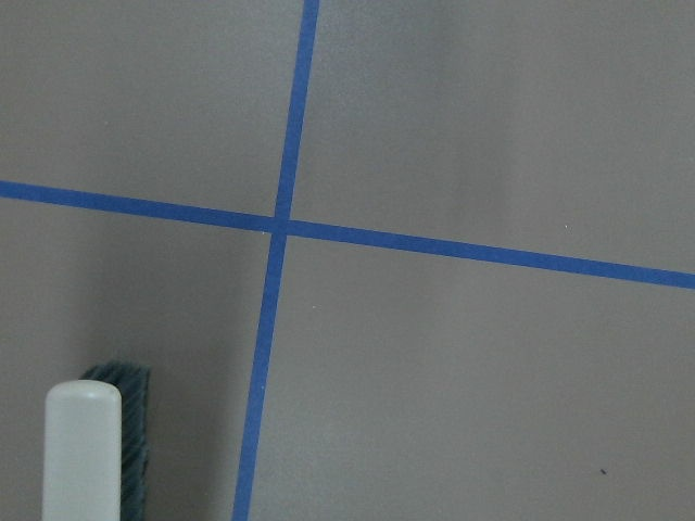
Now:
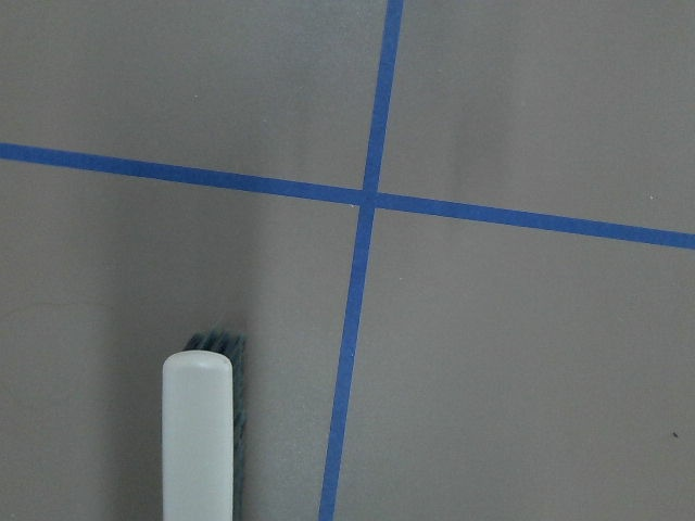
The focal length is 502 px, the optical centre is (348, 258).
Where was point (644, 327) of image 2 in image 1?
[564, 357]
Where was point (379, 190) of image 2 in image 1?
[291, 217]
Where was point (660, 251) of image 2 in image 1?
[576, 279]
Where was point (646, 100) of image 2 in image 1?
[555, 131]
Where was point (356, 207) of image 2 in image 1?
[268, 235]
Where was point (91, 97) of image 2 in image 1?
[1, 123]
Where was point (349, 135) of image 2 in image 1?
[261, 162]
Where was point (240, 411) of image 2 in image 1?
[142, 447]
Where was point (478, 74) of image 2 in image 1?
[389, 105]
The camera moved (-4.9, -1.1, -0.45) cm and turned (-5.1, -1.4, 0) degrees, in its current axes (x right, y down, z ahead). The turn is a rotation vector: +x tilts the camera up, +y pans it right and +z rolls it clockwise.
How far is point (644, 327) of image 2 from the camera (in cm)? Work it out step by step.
Same point in image 1: (564, 357)
Lens distortion: small
Corrected for the turn = (564, 357) rotated by (5.1, 1.4, 0) degrees = (576, 312)
Parallax in x = 576 - 644 = -68 px
Pixels from centre = 576 - 348 = 228 px
Depth = (focal length · move right - pixels from centre · move ahead) / parallax = (502 · (-4.9) - 228 · (-0.45)) / (-68) = (-2459.8 - (-102.6)) / (-68) = -2357.2 / (-68) = 34.7 cm
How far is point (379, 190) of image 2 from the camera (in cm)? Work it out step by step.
Same point in image 1: (291, 217)
Lens distortion: small
Corrected for the turn = (291, 217) rotated by (5.1, 1.4, 0) degrees = (303, 172)
Parallax in x = 303 - 379 = -76 px
Pixels from centre = 303 - 348 = -45 px
Depth = (focal length · move right - pixels from centre · move ahead) / parallax = (502 · (-4.9) - (-45) · (-0.45)) / (-76) = (-2459.8 - 20.25) / (-76) = -2480.05 / (-76) = 32.6 cm
